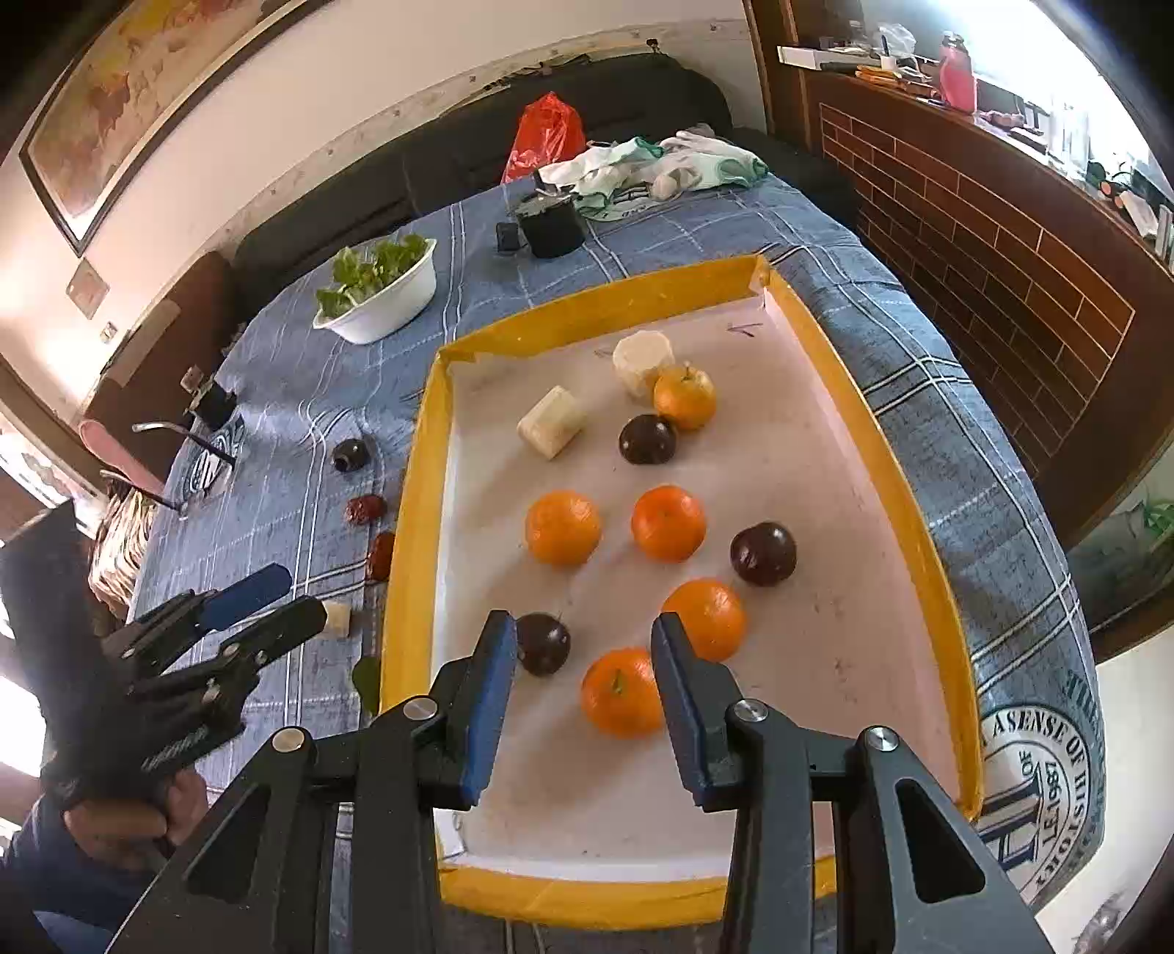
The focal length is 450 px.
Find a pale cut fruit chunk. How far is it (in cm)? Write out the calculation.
Position in the image: (556, 419)
Endpoints: (531, 445), (575, 398)
Size in the image = sqrt((575 - 531)^2 + (445 - 398)^2) = 64 px
Real size ≈ 3.6 cm
Depth = focal length * real size / size in the image = 450 * 3.6 / 64 = 25.3 cm
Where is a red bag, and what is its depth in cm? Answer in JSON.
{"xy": [548, 137], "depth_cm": 76.0}
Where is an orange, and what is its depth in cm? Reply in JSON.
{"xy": [711, 614], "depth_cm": 16.5}
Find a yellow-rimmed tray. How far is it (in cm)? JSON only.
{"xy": [585, 829], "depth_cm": 15.9}
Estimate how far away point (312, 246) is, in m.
1.25
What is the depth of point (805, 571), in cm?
18.4
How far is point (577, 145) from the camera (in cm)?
77.4
